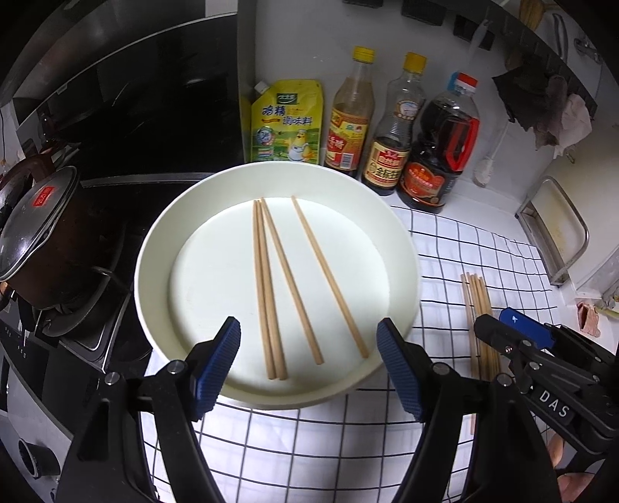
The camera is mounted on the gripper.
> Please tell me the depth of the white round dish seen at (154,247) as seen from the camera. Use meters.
0.222 m
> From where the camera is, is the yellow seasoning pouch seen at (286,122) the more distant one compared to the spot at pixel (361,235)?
yep
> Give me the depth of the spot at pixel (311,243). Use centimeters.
29.3 cm
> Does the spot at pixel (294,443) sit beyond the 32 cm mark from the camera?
nope
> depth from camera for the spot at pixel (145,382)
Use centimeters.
6.5 cm
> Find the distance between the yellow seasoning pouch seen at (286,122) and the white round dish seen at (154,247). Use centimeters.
29.9 cm
